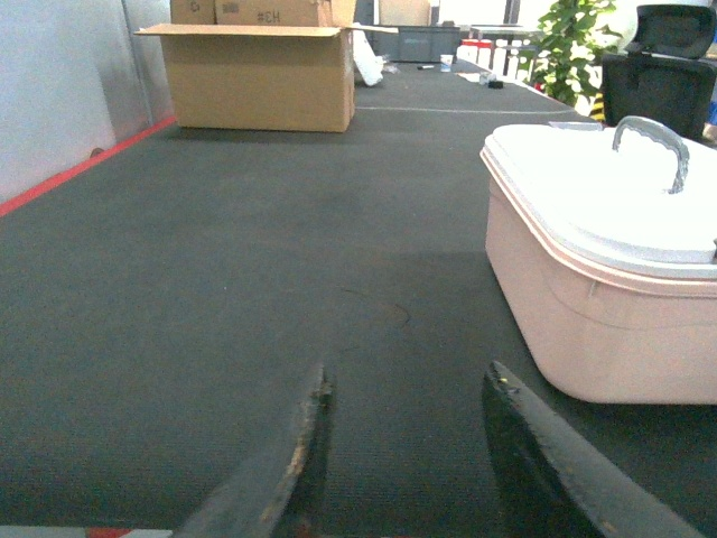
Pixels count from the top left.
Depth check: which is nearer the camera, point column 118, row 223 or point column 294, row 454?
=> Point column 294, row 454 is closest.
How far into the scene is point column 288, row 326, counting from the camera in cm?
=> Looks like 47.3 centimeters.
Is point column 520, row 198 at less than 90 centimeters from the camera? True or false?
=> True
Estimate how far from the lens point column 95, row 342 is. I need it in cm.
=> Looks like 44.6 centimeters.
